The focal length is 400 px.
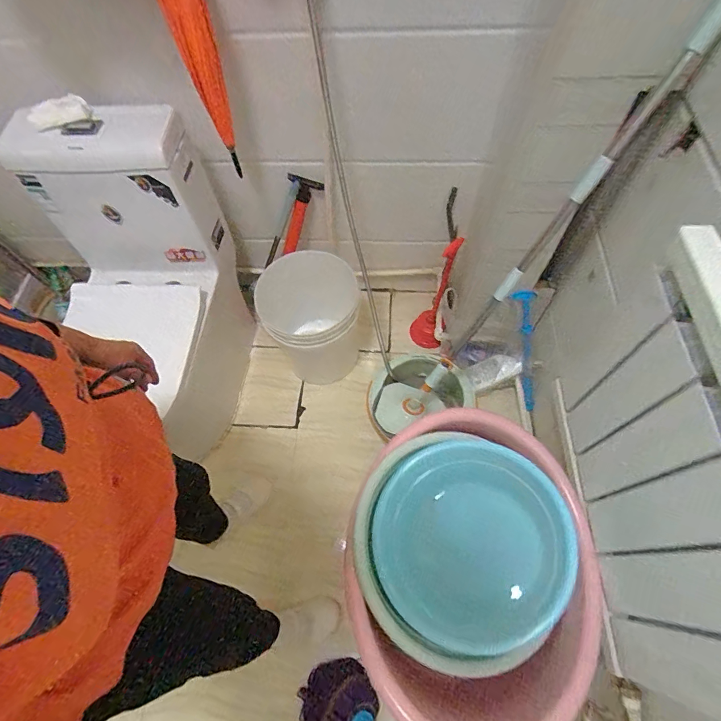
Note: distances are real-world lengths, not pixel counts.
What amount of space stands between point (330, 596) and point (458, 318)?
3.107ft

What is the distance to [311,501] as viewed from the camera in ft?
4.276

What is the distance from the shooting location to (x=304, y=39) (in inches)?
34.35

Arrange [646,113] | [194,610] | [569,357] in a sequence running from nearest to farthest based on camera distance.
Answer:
1. [194,610]
2. [646,113]
3. [569,357]

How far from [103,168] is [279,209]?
48.8cm

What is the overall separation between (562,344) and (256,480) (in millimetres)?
1062

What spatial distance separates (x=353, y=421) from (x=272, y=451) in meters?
0.295

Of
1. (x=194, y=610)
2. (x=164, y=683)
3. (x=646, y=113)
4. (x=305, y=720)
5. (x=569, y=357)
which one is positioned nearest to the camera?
(x=164, y=683)

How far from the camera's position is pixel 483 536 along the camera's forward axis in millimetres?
810

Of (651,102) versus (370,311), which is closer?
(651,102)

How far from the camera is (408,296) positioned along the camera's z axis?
156.9cm

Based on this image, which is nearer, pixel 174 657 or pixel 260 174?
pixel 174 657

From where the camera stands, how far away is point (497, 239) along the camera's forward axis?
1.170m

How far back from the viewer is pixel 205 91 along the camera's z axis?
2.877ft

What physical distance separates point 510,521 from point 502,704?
337 millimetres

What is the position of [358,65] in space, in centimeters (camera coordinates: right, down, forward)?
(-0.4, -69.9, 95.8)

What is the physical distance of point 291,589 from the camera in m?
1.188

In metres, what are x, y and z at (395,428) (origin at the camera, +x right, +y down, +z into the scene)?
(0.100, 0.192, 1.132)

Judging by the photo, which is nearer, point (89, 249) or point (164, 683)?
point (164, 683)

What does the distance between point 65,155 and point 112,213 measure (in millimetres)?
145

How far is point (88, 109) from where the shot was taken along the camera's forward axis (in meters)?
0.899

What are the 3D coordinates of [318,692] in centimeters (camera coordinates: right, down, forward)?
(-10.7, 85.0, 103.2)

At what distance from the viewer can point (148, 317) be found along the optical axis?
117.3cm
